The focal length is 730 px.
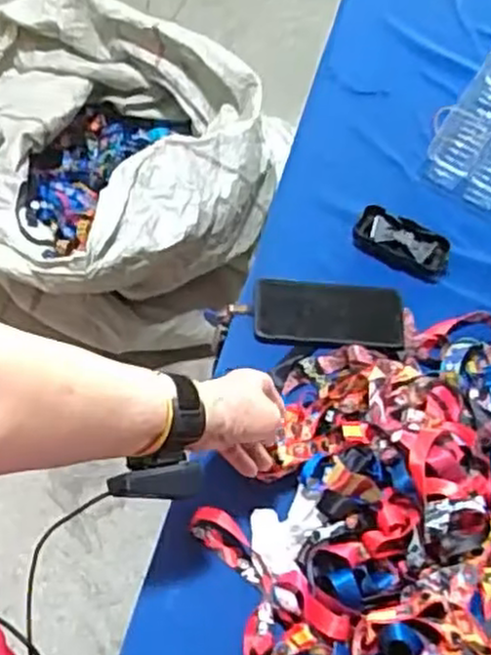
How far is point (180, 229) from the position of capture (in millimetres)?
1275

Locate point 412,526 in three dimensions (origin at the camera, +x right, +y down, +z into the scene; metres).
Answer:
(0.146, 0.175, 0.636)

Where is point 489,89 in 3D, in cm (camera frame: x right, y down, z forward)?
(32.3, -31.3, 103.2)

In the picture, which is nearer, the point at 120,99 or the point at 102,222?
the point at 102,222

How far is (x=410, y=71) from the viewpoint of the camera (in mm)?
1063

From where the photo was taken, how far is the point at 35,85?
62.49 inches

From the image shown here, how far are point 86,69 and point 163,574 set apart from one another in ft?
4.002

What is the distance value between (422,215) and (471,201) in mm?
71

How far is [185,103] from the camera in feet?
5.015

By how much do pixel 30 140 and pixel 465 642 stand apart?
4.138 ft

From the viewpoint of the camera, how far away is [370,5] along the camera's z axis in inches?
43.86

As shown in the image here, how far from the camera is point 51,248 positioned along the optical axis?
1.376m

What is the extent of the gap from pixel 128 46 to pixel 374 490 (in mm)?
1153

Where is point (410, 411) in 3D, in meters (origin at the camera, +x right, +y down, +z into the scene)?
(0.158, 0.082, 0.709)

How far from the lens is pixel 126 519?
1.430 metres

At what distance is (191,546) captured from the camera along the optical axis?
2.244ft

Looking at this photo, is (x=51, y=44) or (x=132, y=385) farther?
(x=51, y=44)

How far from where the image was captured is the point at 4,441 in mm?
407

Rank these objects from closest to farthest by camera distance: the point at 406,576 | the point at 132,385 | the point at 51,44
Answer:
1. the point at 132,385
2. the point at 406,576
3. the point at 51,44

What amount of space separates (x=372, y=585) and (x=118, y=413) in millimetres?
308

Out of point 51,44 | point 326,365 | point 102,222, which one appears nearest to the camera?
point 326,365

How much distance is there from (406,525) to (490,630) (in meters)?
0.108

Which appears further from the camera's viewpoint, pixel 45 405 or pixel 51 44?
pixel 51 44
